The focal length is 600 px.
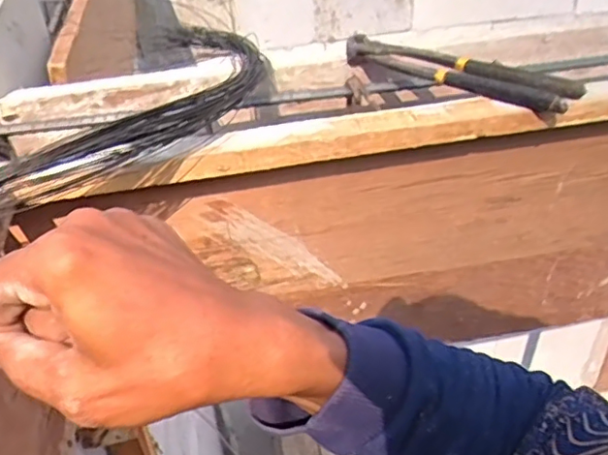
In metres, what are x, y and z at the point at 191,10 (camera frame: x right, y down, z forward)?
(-0.328, -0.634, 1.766)

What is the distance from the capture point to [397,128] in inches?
18.51

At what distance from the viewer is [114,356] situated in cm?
23.1

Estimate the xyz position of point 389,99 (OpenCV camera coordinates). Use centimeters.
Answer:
(9.0, -13.6, 63.9)

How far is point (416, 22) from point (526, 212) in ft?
4.823

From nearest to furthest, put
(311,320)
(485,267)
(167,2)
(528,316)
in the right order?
(311,320) < (485,267) < (528,316) < (167,2)

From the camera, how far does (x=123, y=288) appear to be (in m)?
0.230

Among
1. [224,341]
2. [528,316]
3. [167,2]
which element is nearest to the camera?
[224,341]

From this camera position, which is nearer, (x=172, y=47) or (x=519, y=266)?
(x=519, y=266)

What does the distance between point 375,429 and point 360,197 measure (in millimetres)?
261

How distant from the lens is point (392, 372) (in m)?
0.300

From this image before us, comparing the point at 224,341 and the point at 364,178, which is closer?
the point at 224,341

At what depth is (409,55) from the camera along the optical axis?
0.547m

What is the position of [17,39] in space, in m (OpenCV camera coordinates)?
(-0.283, -0.187, 0.602)

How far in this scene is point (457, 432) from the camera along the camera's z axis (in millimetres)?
321

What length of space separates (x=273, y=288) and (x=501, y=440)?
0.934 feet

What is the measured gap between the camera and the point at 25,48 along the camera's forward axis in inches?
24.20

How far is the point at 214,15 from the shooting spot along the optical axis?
1784 mm

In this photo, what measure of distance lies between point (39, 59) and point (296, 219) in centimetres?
33.3

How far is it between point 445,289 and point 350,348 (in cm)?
37.2

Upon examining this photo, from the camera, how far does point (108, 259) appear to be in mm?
233

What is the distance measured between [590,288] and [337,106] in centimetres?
35.2
